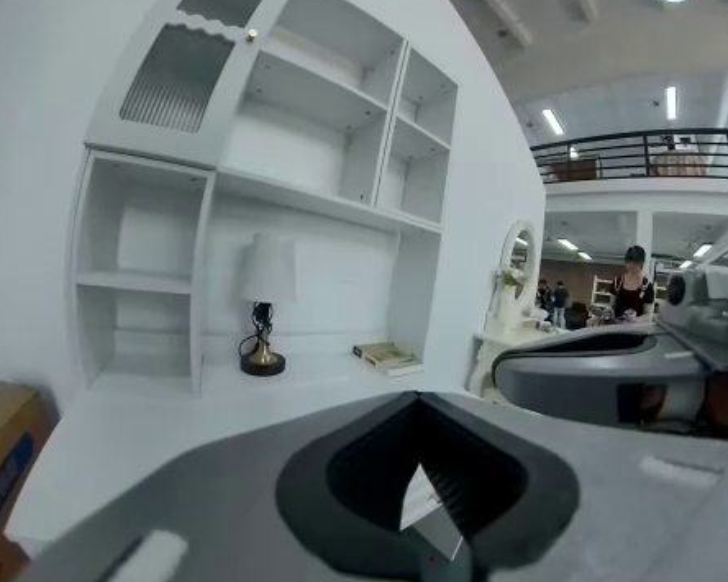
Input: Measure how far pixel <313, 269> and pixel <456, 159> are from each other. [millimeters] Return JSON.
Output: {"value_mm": 914}
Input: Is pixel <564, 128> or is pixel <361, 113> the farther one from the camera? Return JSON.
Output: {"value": "pixel <564, 128>"}
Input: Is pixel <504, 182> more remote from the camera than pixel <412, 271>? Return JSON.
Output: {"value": true}
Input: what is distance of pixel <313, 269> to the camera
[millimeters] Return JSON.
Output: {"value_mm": 876}
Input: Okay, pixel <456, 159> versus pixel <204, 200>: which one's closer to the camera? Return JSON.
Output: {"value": "pixel <204, 200>"}
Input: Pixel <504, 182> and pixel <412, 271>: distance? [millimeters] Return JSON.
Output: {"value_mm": 1099}
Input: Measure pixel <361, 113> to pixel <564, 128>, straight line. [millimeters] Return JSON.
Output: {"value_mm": 6339}
